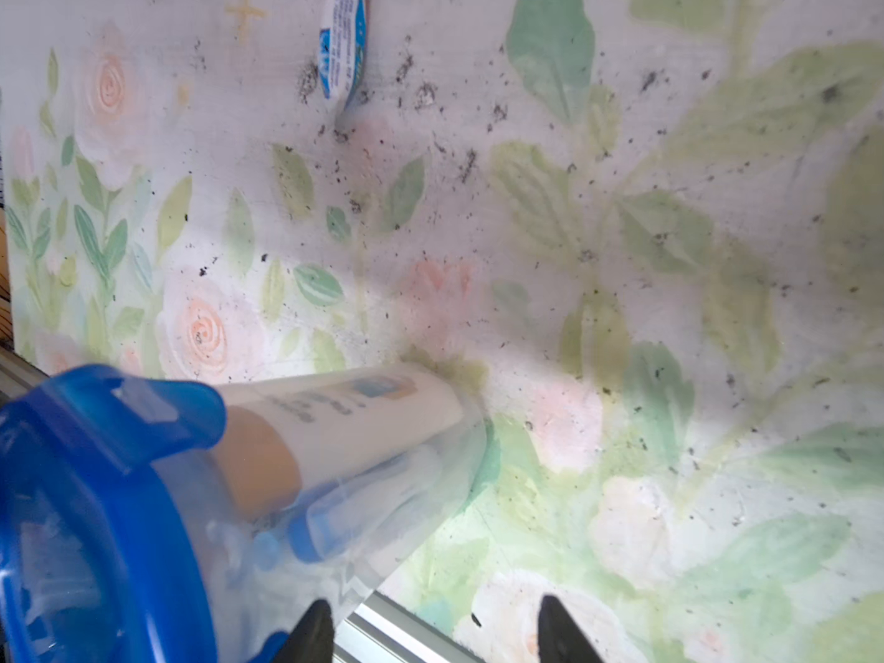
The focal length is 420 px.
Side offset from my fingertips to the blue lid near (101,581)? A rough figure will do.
7cm left
